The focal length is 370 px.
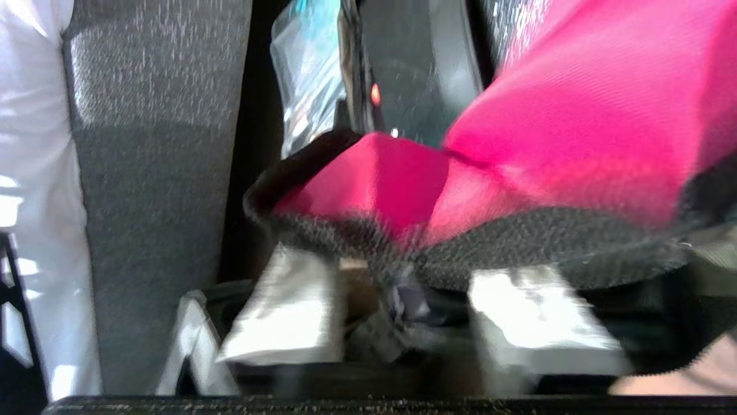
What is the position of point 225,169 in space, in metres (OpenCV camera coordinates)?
(-0.254, -0.070, 0.648)

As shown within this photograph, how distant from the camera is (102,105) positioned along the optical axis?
0.480m

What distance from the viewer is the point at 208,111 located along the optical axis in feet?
1.873

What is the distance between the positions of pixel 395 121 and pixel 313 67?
0.966ft

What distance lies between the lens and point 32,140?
456 mm

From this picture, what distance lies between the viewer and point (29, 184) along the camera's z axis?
461 millimetres

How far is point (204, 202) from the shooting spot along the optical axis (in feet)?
2.165

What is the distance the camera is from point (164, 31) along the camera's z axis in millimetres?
473

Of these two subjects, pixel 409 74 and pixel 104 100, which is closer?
pixel 409 74

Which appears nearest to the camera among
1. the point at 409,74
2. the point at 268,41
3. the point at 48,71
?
the point at 409,74

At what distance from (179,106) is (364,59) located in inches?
14.73

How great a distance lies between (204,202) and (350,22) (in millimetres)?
483

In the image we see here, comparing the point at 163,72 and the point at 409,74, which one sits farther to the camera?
the point at 163,72

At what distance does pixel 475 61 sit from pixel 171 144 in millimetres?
510

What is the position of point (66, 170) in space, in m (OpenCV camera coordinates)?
(-0.411, -0.052, 0.493)

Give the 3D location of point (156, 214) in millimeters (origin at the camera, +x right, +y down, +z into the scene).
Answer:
(-359, 9, 616)

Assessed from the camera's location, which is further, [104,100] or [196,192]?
[196,192]

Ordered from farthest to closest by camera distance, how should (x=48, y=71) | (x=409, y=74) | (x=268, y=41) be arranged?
(x=268, y=41) > (x=48, y=71) > (x=409, y=74)

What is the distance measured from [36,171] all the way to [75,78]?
13.1 centimetres

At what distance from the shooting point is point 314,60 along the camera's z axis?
510mm

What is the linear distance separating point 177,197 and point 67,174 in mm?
154

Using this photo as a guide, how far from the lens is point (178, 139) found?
56.6cm

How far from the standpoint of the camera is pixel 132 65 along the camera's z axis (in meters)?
0.474
